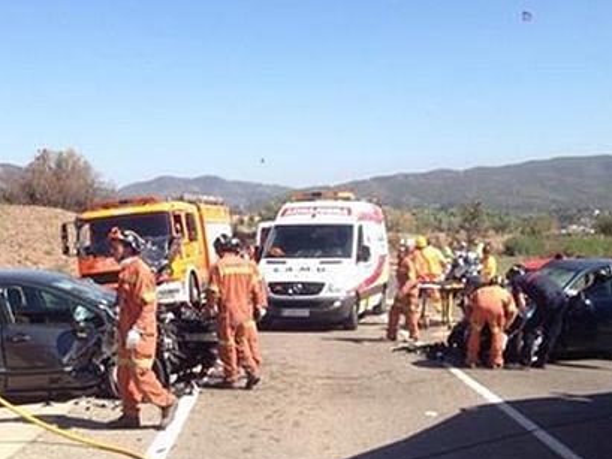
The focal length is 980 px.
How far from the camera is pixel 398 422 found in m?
8.88

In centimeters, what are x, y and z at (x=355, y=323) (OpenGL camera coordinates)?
(89, -170, -1766)

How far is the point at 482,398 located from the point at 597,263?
182 inches

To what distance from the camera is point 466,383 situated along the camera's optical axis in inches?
438

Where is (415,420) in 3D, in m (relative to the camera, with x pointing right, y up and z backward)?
(0.99, -1.74, -8.96)

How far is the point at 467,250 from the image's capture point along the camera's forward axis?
22699 mm

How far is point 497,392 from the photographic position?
10519 mm

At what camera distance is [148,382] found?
330 inches

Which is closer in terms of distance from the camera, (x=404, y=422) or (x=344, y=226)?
(x=404, y=422)

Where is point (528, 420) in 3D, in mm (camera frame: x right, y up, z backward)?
(2018, -1735, -8939)

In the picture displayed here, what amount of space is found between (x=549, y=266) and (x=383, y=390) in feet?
16.4

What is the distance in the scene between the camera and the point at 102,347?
9.54 metres

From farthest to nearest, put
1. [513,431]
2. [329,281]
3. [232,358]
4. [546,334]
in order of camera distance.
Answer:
[329,281], [546,334], [232,358], [513,431]

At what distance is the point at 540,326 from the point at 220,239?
4.49m

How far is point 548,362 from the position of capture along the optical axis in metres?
13.0

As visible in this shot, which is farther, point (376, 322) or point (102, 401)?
point (376, 322)

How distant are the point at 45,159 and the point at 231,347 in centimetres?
5579

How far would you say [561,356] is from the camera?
13.3 m

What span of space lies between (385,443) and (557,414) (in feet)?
7.03

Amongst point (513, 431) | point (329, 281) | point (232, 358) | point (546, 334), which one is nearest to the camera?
point (513, 431)

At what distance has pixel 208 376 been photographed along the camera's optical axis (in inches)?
446

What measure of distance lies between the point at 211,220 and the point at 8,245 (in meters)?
19.8

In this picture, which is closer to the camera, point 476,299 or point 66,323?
point 66,323
